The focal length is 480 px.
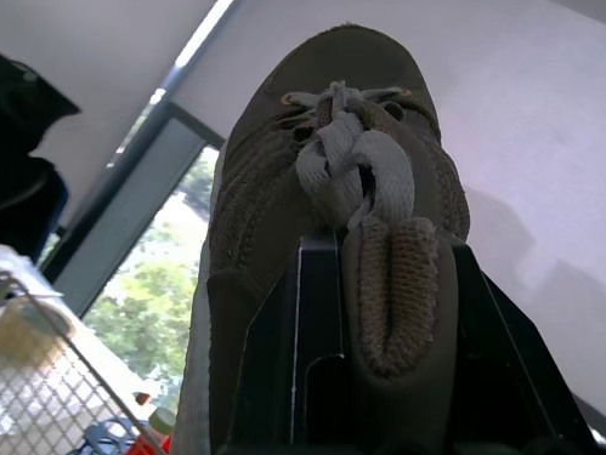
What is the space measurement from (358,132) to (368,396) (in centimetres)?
5.5

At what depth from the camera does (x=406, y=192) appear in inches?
3.15

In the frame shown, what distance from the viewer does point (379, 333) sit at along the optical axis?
0.212ft

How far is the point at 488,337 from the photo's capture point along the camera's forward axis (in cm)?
6.3

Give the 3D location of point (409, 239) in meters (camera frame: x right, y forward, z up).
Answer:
(0.016, 0.071, -0.002)

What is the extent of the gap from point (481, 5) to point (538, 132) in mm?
298

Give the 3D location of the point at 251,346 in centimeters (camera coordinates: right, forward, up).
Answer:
(-0.7, 6.3, -1.6)

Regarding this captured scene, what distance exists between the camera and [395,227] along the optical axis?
0.248ft

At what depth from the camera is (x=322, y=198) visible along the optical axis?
8.9 centimetres

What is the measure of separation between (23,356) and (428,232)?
683mm

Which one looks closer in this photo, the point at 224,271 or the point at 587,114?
the point at 224,271

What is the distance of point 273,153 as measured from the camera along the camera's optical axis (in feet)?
0.433

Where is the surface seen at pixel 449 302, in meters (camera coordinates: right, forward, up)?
(0.021, 0.066, -0.011)

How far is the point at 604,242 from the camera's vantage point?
80.9 centimetres

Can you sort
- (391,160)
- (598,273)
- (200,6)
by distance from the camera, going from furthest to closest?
(200,6) → (598,273) → (391,160)

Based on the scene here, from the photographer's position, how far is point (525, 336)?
63 millimetres

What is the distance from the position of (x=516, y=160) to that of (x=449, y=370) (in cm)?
91.7

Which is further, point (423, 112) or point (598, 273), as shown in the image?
point (598, 273)

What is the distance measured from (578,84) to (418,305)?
985mm

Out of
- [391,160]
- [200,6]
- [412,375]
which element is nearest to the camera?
[412,375]

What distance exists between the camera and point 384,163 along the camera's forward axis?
85mm

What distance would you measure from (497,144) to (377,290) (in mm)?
922

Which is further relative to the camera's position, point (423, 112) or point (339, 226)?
point (423, 112)
